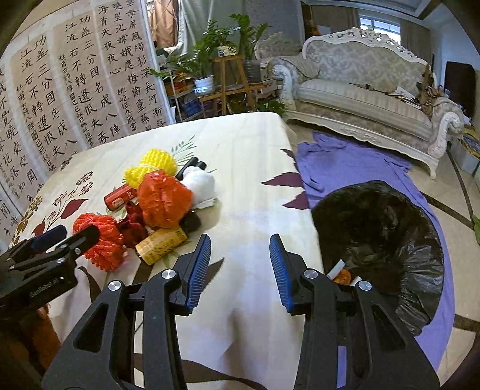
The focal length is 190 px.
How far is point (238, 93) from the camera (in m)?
1.350
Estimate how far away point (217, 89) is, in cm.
124.6
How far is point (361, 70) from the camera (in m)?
1.294
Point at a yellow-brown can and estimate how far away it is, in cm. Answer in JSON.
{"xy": [162, 244], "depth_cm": 15.3}
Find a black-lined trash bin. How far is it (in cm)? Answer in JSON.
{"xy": [381, 234], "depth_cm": 28.1}
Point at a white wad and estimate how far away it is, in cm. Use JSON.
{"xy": [199, 183], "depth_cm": 18.8}
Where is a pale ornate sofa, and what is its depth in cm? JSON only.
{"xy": [360, 96], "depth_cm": 108.9}
